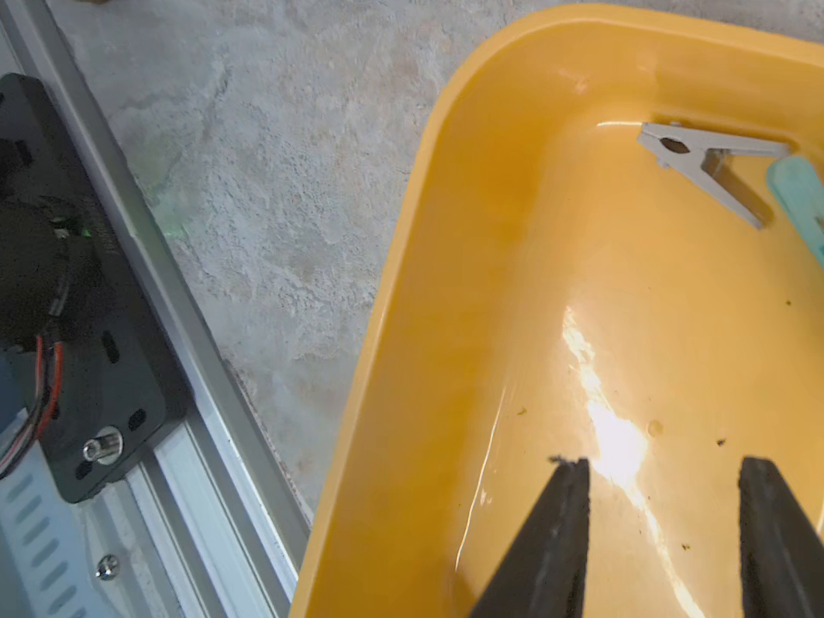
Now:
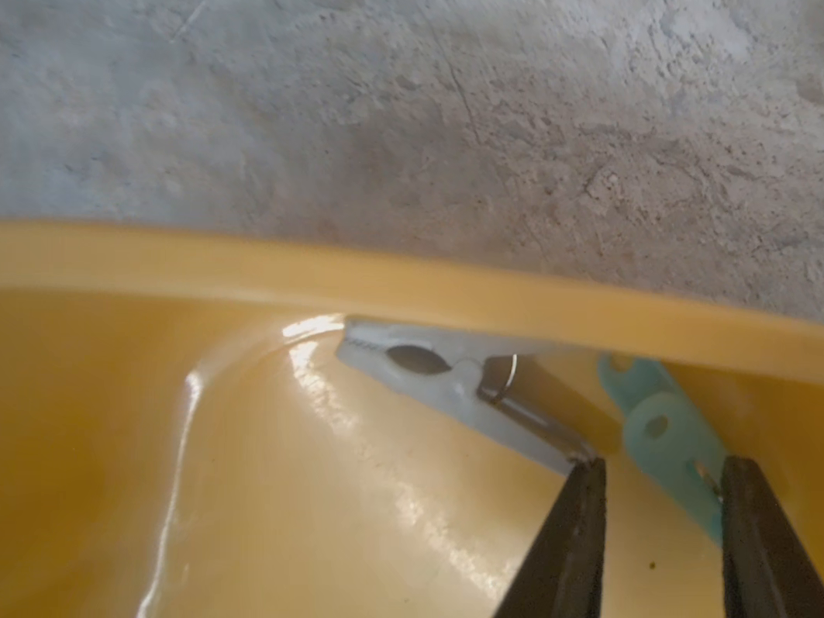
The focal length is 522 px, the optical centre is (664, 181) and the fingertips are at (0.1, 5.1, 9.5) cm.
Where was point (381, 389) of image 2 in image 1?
[655, 160]
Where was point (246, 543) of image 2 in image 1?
[577, 232]
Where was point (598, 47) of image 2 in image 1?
[781, 1]
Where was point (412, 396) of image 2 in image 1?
[670, 165]
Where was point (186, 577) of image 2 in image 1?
[545, 243]
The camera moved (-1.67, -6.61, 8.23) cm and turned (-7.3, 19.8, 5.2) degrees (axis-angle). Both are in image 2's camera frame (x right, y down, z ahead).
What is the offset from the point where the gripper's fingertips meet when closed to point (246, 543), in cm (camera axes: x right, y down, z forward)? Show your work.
In image 1: (577, 232)
Lens distortion: small
Without the rotation = (577, 232) rotated by (7.3, -19.8, -5.2) degrees = (375, 185)
Parallax in y = 185 - 543 = -358 px
Pixels from centre = 185 - 181 = 4 px
Depth = (focal length · move down - pixels from centre · move ahead) / parallax = (522 · (-6.61) - 4 · 8.23) / (-358) = (-3450.42 - 32.92) / (-358) = -3483.34 / (-358) = 9.7 cm
Right of the camera ≈ -7.8 cm
Down from the camera ≈ 6.3 cm
Offset = (right, down, depth) - fingertips = (-7.8, 6.3, 9.7) - (0.1, 5.1, 9.5) = (-7.9, 1.2, 0.2) cm
Would closing now pinch that exact spot? no
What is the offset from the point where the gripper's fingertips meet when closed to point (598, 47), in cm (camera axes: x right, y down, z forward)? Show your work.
In image 1: (781, 1)
Lens distortion: small, but non-square pixels can throw off triangulation
Depth by eye ≈ 12.0 cm
Right of the camera ≈ -1.5 cm
Down from the camera ≈ -2.9 cm
Offset = (right, down, depth) - fingertips = (-1.5, -2.9, 12.0) - (0.1, 5.1, 9.5) = (-1.6, -8.0, 2.5) cm
Would closing now pinch that exact spot? no
